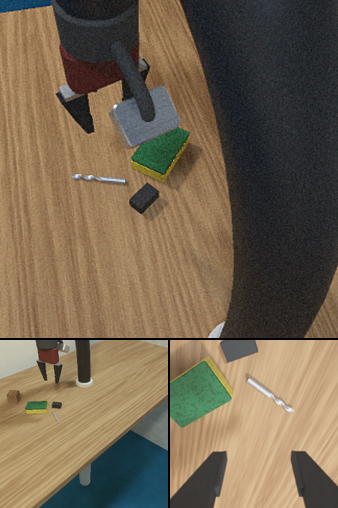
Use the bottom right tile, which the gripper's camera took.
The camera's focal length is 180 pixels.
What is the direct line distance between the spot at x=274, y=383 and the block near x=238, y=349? around 7.0 cm
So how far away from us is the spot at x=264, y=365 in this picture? around 24.1 cm
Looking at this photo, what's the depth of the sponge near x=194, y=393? around 23.3 cm
